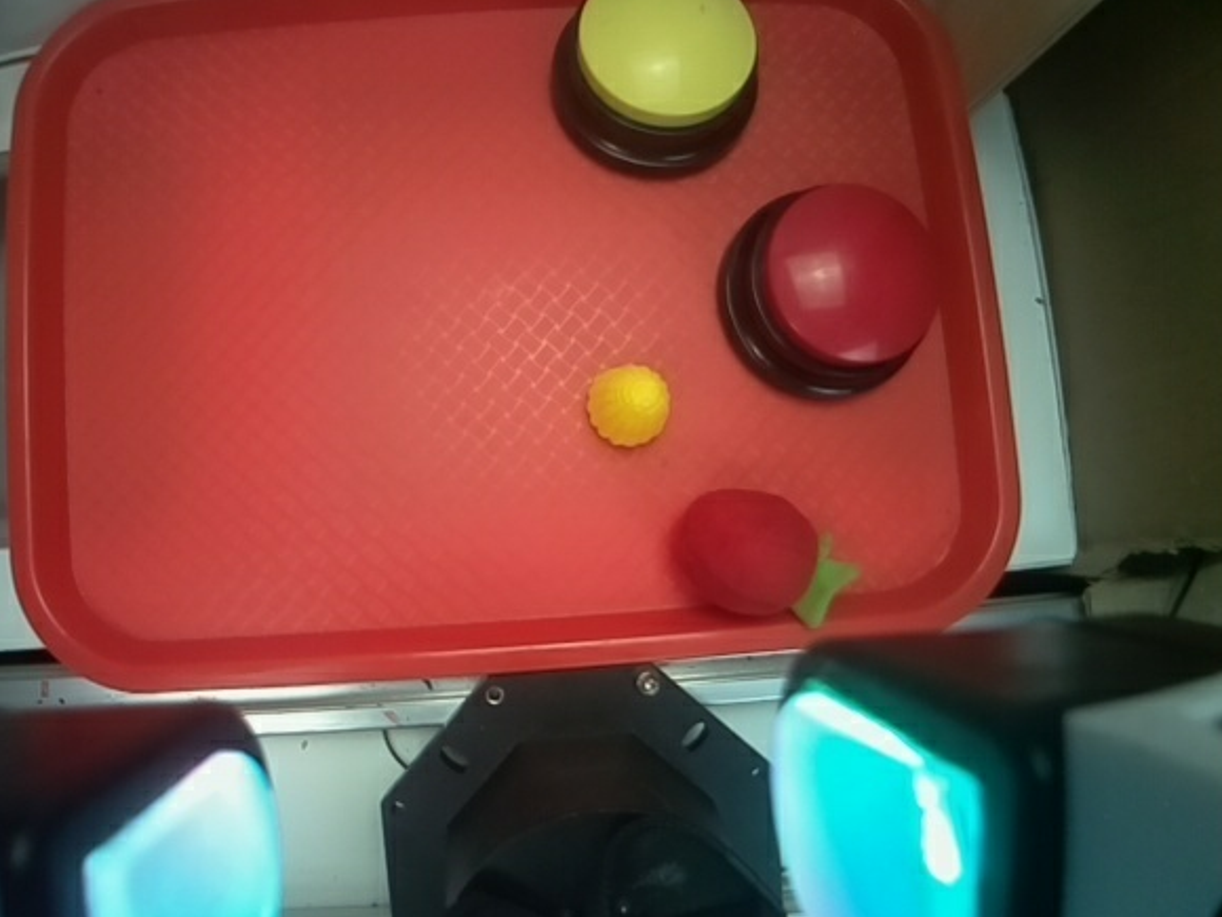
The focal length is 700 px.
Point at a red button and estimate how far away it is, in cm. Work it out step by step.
Location: (852, 281)
Edge pixels: (851, 186), (851, 365)
Apparent size = 365 - 186 = 179 px
True size ~ 6.9 cm
Distance from the camera = focal length * true size / apparent size = 700 * 6.9 / 179 = 27.0 cm
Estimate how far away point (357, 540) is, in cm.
28.3
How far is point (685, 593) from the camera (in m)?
0.285
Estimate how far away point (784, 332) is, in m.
0.262
